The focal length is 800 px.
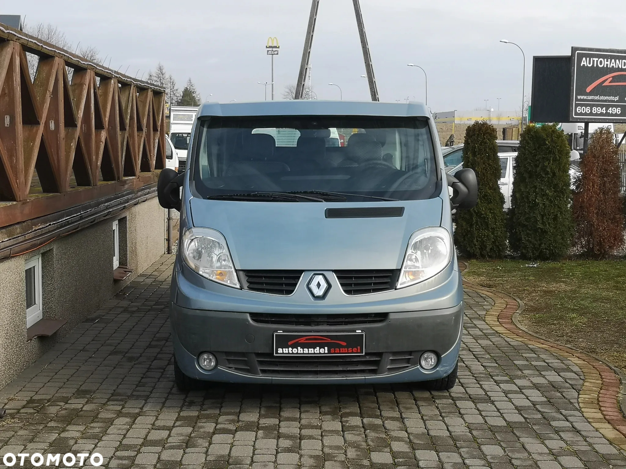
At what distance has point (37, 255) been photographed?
6762 mm

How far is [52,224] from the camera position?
22.0 feet

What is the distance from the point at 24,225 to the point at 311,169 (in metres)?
2.20

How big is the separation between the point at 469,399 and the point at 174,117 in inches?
1444

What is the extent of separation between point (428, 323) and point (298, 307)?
0.83 meters

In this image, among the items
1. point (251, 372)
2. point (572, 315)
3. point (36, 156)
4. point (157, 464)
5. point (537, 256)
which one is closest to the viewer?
point (157, 464)

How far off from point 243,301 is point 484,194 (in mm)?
8095

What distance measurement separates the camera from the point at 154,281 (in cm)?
1056

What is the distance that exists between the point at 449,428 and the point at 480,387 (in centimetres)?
97

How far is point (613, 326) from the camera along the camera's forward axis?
7.98 m

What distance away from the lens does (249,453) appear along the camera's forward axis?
4488mm

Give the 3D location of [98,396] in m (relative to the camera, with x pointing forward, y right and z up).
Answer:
(5.57, -1.48, -1.13)

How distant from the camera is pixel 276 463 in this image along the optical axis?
14.2ft

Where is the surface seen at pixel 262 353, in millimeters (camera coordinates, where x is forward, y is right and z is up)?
(5027, -318, -744)

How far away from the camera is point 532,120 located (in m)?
14.6

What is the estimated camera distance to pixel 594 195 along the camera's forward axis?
12.7 meters

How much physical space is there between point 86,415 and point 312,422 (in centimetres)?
145

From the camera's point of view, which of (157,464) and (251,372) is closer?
(157,464)

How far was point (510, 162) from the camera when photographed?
1772 cm

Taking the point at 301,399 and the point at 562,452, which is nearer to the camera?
the point at 562,452

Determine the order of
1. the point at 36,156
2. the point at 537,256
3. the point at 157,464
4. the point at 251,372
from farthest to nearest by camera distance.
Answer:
the point at 537,256
the point at 36,156
the point at 251,372
the point at 157,464

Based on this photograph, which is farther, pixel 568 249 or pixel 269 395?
pixel 568 249

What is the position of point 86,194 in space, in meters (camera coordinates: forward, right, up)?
(8.29, -2.33, 0.42)
